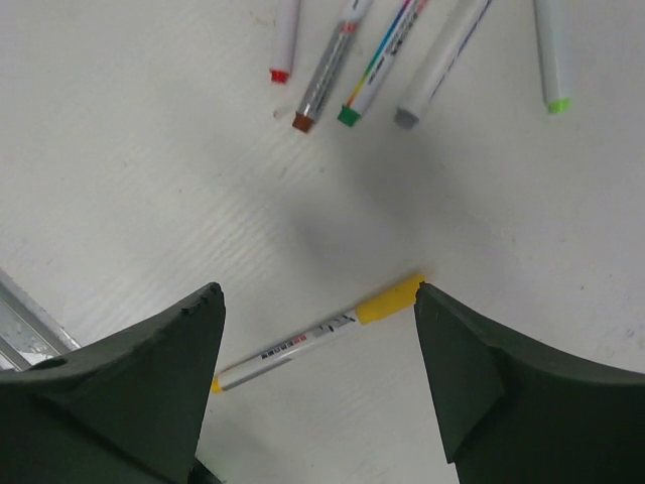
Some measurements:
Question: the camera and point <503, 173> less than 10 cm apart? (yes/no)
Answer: no

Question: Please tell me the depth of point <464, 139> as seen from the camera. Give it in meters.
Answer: 0.197 m

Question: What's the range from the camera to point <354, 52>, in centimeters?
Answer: 18.9 cm

